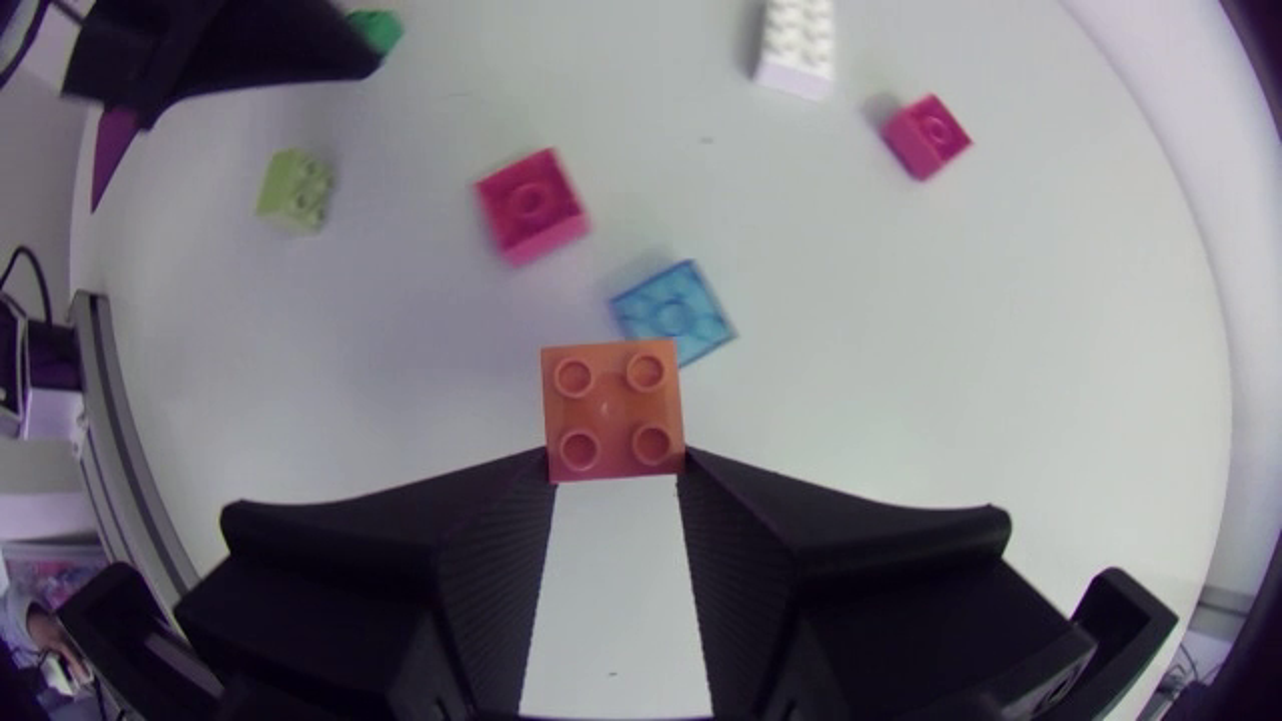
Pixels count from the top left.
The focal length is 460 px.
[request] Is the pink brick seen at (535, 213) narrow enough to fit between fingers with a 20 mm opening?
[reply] No
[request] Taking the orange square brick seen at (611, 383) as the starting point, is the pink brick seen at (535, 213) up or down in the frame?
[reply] up
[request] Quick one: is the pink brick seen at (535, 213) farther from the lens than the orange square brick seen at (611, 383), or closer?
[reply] farther
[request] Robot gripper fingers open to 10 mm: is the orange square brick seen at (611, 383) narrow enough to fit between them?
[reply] No
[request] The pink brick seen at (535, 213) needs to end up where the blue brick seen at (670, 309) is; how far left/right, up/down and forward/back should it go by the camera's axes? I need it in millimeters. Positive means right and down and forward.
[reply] [45, 34, -2]
